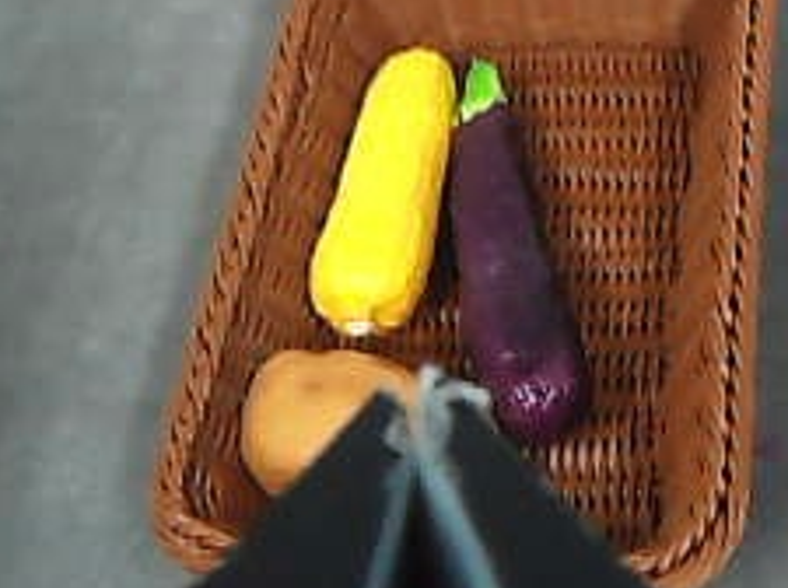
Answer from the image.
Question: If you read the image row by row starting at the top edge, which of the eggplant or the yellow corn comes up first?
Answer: The yellow corn.

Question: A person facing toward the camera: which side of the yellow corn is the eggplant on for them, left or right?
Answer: Left.

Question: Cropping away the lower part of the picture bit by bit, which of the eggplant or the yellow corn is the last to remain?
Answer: The yellow corn.

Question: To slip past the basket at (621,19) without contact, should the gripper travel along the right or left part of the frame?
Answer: Left.

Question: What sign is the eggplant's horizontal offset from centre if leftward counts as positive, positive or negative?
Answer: Negative.

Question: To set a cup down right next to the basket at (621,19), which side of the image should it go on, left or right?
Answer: Right.

